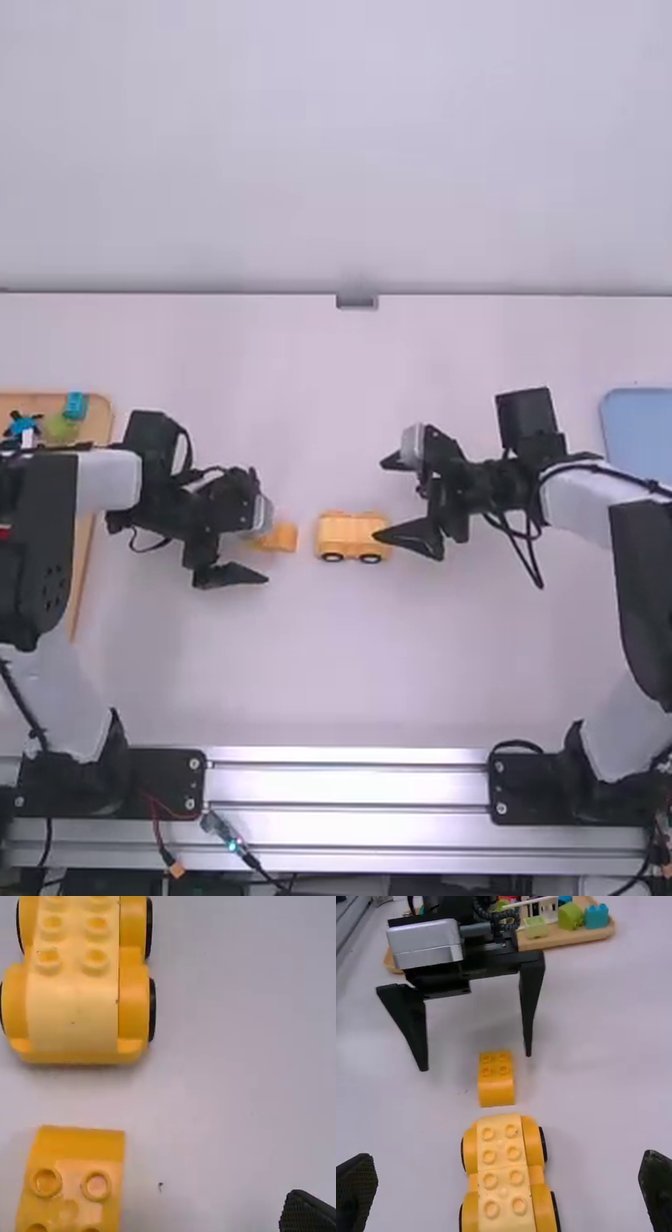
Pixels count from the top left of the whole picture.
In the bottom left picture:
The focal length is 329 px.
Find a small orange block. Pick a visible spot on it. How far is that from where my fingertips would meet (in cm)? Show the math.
Where the fingertips would meet: at (126, 1210), depth ≈ 9.5 cm
Small orange block: at (68, 1214), depth ≈ 9.8 cm
Ahead = object depth - fingertip depth = 9.8 - 9.5 = 0.3 cm
Right of the fingertips ≈ -1.7 cm
Down from the fingertips ≈ 0.2 cm
Straight-line distance = √(ahead² + right² + down²) = √(0.3² + (-1.7)² + 0.2²) = 1.7 cm
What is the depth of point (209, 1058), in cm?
14.7
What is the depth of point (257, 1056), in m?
0.15
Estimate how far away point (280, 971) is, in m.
0.17
